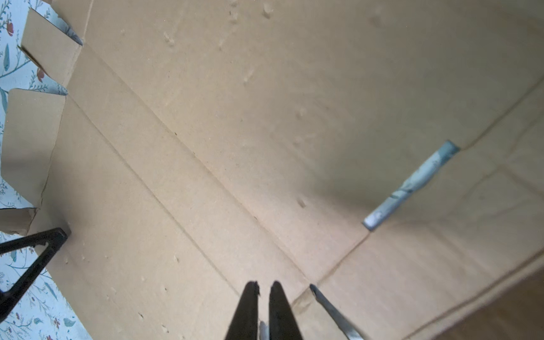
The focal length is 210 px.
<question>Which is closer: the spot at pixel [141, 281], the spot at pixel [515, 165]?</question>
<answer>The spot at pixel [515, 165].</answer>
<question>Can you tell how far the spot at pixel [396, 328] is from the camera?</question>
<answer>5.0 inches.</answer>
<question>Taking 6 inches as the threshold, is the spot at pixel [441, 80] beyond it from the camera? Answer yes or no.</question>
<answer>No.</answer>
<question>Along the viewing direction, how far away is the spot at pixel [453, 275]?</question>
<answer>4.5 inches.</answer>
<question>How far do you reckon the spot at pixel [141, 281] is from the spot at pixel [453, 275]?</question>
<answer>9.7 inches.</answer>
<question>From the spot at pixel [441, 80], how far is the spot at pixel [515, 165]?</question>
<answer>1.9 inches.</answer>
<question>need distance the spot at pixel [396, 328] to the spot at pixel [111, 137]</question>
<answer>10.3 inches.</answer>
